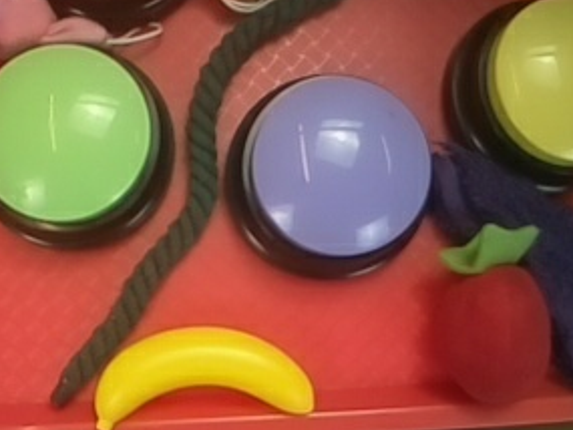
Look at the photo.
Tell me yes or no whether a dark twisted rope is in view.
Yes, it is.
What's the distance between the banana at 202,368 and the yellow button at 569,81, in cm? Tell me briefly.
Close to 18.8 cm.
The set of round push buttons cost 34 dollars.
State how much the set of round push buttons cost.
The set of round push buttons cost 34 dollars.
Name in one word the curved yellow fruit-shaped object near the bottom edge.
Banana
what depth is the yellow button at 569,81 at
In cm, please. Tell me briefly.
28.4 cm.
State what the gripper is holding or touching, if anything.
No gripper is clearly visible, and nothing can be seen being held.
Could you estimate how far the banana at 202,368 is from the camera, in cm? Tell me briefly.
Roughly 25.7 cm from the viewpoint.
